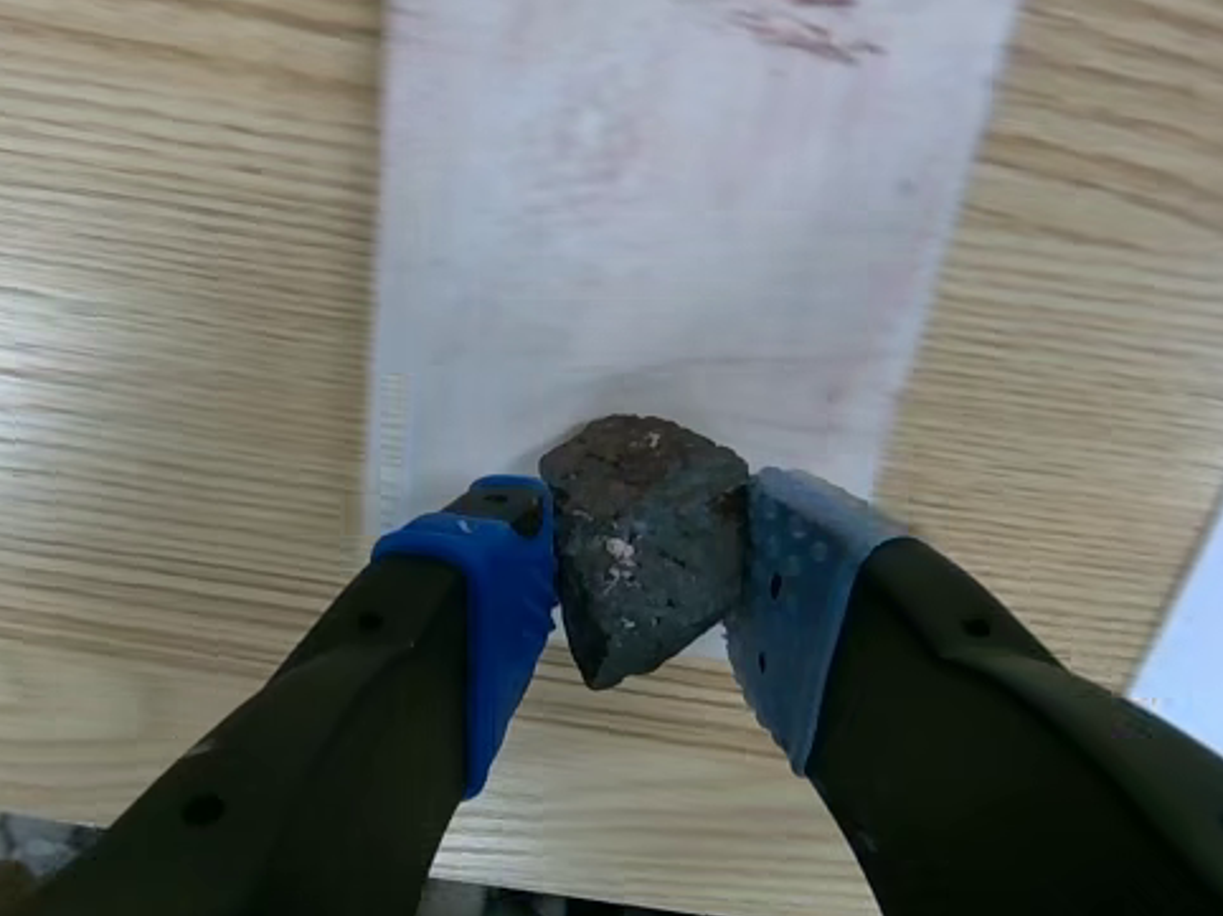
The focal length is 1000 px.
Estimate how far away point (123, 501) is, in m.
0.136
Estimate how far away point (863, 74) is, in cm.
9.7
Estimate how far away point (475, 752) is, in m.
0.119
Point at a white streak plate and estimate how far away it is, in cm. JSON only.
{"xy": [696, 219], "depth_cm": 10.3}
